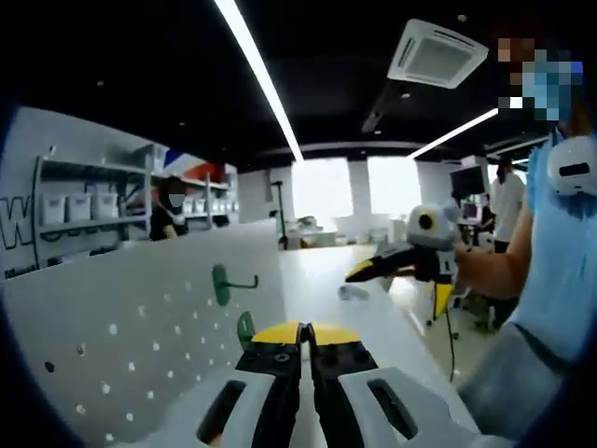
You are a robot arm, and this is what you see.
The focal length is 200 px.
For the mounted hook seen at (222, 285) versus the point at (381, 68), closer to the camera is the mounted hook seen at (222, 285).
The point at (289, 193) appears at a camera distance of five hundred twenty-one centimetres.
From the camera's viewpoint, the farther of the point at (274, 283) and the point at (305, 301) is the point at (305, 301).
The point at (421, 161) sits four hundred eighty-eight centimetres from the camera.
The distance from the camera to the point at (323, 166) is five hundred twelve centimetres.
